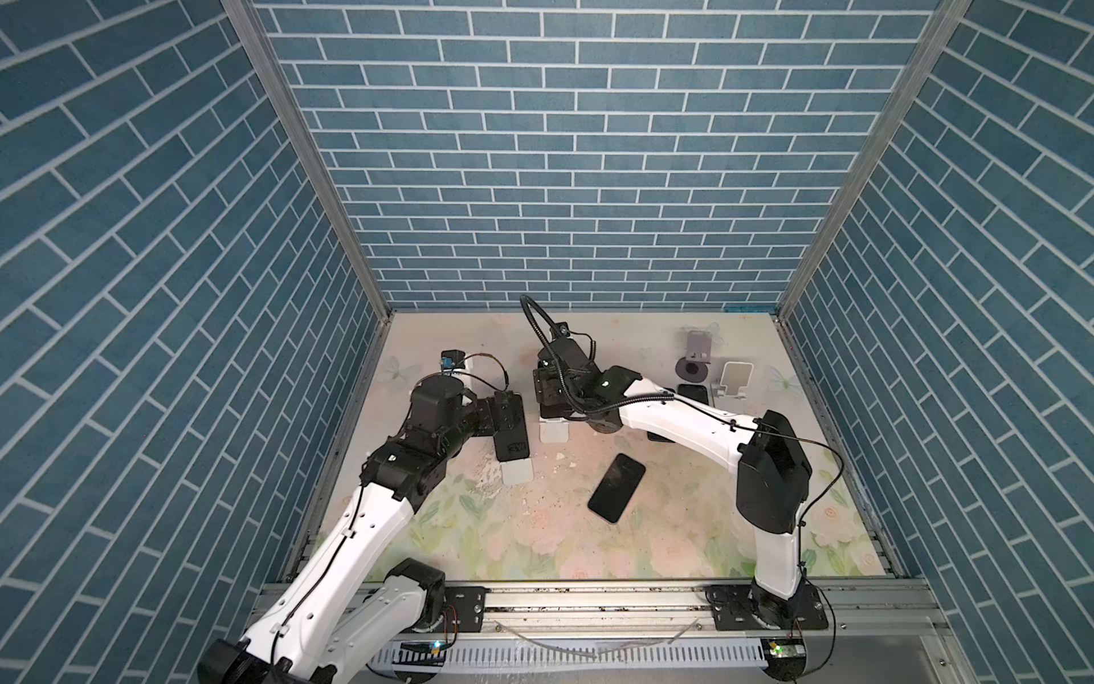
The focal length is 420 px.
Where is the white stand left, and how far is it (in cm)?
(519, 472), 91.8 cm
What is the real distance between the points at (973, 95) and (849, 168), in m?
0.259
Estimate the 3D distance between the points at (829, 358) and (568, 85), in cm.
90.0
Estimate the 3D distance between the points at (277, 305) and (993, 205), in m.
1.256
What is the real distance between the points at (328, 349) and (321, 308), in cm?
9.8
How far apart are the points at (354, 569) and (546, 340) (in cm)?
36.8
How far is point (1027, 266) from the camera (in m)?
0.609
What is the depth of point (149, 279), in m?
0.564
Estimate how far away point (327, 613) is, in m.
0.422
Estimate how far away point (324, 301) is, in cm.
98.2
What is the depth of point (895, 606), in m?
0.772
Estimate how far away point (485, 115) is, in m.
0.860
